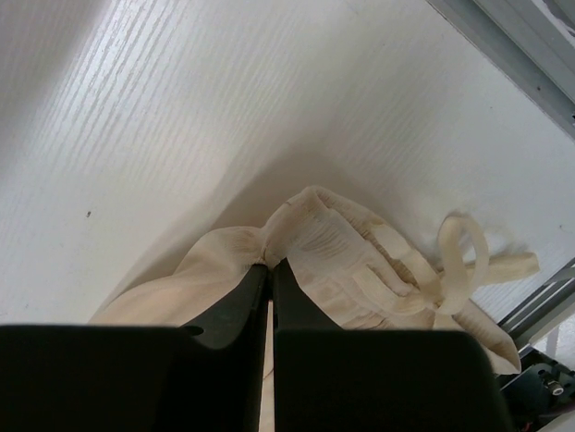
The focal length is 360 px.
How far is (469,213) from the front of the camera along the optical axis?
0.233m

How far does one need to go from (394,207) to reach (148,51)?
0.526ft

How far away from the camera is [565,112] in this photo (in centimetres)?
23.2

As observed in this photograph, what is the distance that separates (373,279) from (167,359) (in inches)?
7.56

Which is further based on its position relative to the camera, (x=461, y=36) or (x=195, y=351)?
(x=461, y=36)

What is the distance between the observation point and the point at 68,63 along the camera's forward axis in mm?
171

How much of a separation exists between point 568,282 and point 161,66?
0.334 m

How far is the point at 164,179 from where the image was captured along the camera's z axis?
202mm

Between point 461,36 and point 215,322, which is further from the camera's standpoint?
point 461,36

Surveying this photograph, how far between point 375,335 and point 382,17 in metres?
0.183

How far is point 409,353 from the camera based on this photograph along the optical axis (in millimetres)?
32

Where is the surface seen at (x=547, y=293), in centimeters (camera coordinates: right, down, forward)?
(21.6, 6.5, 29.6)

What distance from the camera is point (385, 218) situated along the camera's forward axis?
228mm

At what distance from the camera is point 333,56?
0.182 m

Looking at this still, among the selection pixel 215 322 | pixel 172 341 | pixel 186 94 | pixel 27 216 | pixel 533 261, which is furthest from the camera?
pixel 533 261

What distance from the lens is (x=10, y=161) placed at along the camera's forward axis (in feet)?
0.620

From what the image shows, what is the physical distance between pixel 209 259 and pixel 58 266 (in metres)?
0.102

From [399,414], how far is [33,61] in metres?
0.210

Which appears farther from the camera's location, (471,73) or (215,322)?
(471,73)

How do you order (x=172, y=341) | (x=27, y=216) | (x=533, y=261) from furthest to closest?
(x=533, y=261)
(x=27, y=216)
(x=172, y=341)

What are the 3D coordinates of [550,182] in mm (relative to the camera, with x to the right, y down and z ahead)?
(167, -21, 228)

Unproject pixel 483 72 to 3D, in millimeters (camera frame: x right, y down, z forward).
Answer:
(104, -76, 192)

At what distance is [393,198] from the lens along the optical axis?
0.730 feet
